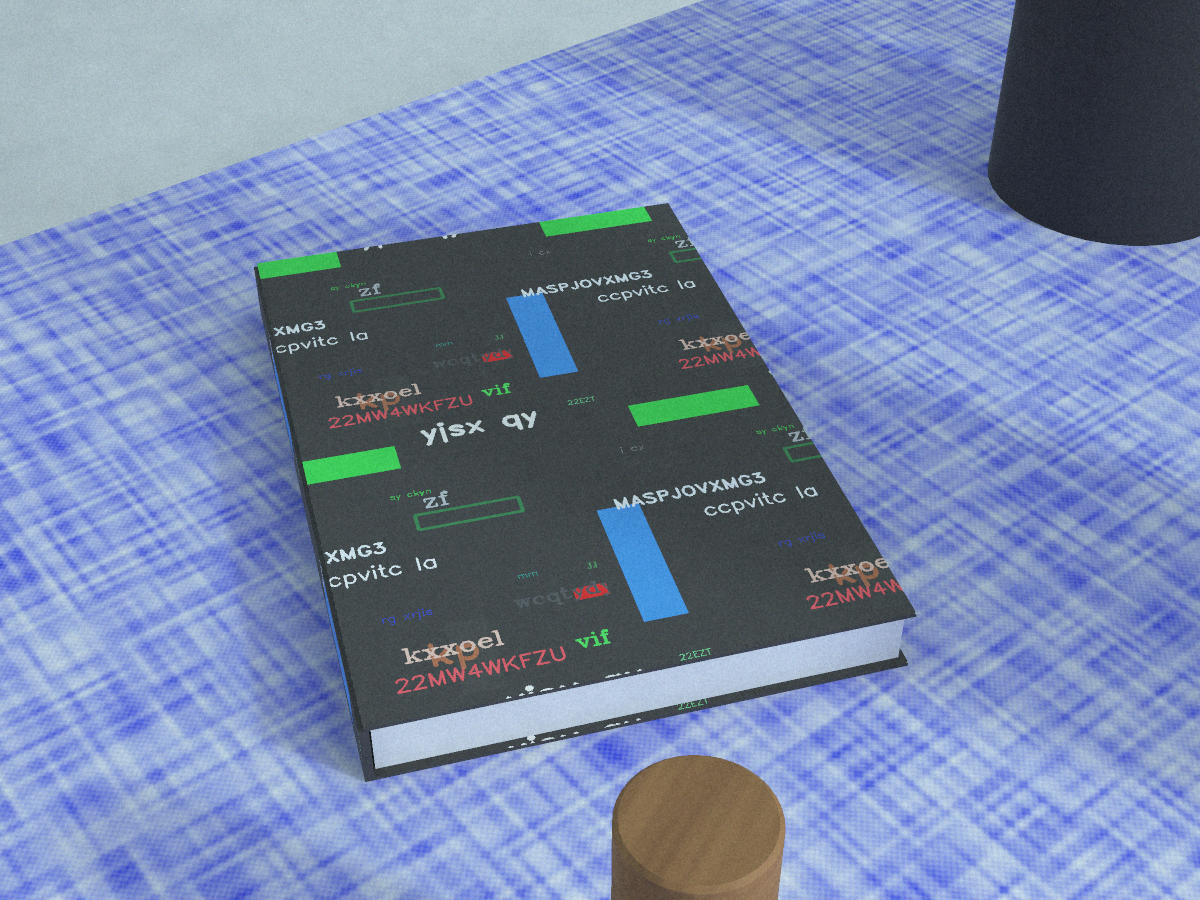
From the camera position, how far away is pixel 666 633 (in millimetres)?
347

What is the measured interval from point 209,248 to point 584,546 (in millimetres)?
184

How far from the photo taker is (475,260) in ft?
1.499

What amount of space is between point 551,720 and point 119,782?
88 mm

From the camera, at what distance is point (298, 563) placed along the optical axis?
1.269 feet

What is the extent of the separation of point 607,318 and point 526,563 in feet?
0.311

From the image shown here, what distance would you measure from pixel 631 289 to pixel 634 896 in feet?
0.757

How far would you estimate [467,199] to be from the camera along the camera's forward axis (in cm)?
51.3

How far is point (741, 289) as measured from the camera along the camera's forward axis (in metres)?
0.475

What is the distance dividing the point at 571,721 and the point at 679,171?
0.762 ft

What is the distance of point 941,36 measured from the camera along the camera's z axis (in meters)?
0.601

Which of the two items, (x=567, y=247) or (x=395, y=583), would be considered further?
(x=567, y=247)

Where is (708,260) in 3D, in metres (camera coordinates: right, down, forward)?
(0.032, -0.055, 0.486)

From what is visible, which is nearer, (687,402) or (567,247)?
(687,402)

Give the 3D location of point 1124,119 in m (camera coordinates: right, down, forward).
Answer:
(0.147, -0.093, 0.469)

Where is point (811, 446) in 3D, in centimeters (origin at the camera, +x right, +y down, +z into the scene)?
(5.0, -0.1, 39.5)

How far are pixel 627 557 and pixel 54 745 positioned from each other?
126 millimetres

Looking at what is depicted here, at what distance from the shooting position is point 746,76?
1.891 ft

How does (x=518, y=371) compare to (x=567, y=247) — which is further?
(x=567, y=247)

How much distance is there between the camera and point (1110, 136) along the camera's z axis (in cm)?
47.3

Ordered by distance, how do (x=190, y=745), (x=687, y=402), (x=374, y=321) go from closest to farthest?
(x=190, y=745)
(x=687, y=402)
(x=374, y=321)

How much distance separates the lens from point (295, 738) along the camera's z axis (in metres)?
0.346

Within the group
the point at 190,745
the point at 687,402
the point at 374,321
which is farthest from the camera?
the point at 374,321
